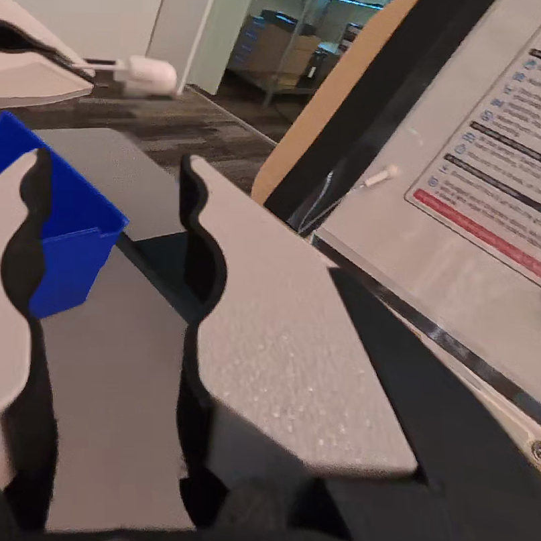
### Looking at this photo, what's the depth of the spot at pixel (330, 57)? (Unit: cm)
~418.5cm

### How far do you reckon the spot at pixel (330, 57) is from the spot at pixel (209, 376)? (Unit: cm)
~444.7cm

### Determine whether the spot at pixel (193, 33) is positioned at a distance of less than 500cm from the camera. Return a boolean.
True

